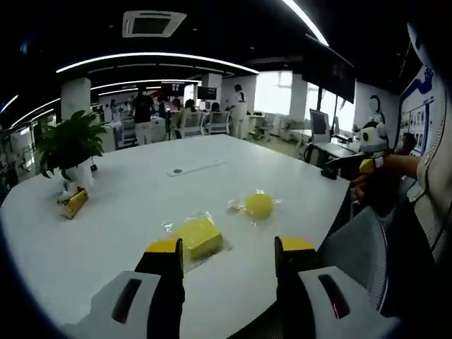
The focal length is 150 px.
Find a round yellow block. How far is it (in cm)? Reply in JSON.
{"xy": [259, 204], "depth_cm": 41.0}
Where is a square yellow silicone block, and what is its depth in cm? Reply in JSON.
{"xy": [201, 238], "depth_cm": 28.3}
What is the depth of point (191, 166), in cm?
71.1
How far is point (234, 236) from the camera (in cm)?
34.4
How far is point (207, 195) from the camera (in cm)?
49.8
